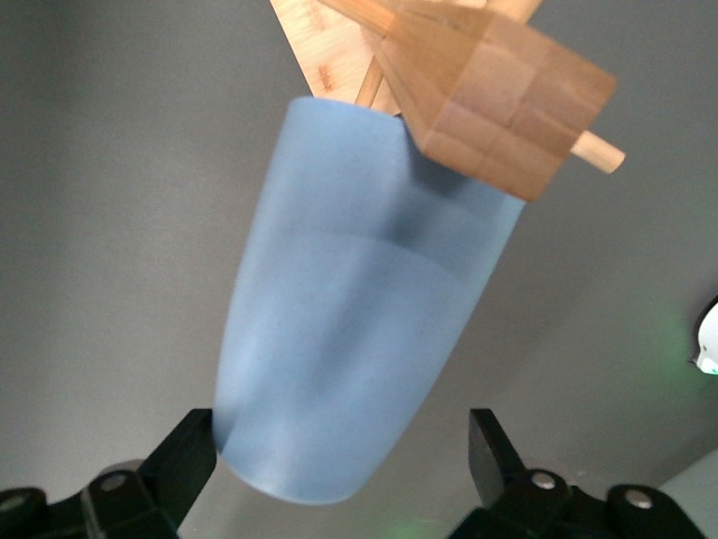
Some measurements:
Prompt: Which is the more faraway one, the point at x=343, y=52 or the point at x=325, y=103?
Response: point at x=343, y=52

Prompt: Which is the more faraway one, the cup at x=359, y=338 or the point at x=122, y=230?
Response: point at x=122, y=230

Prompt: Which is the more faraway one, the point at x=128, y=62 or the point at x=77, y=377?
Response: point at x=77, y=377

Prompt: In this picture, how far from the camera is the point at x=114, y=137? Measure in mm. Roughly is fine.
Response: 403

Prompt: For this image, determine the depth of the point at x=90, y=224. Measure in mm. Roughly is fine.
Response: 452

